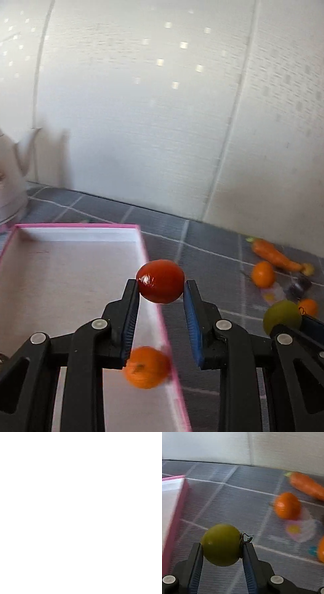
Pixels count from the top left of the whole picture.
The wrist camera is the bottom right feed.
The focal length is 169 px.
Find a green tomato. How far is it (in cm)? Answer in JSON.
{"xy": [222, 544], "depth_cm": 11.1}
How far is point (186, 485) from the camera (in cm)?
32.9
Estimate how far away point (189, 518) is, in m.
0.280
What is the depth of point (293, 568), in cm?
18.4
